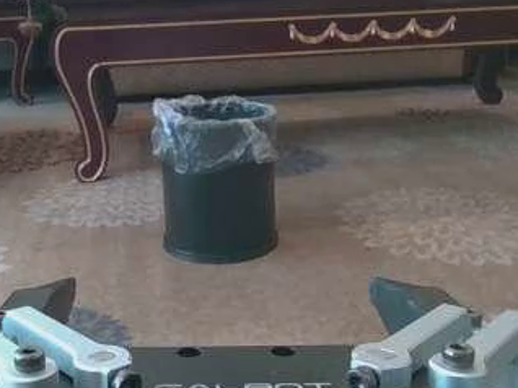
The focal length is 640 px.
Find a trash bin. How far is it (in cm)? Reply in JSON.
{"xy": [212, 144], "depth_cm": 111.6}
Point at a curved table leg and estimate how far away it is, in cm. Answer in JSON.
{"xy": [484, 85], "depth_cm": 254.4}
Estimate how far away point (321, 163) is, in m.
1.809
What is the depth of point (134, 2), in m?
1.637
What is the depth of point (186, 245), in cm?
118.6
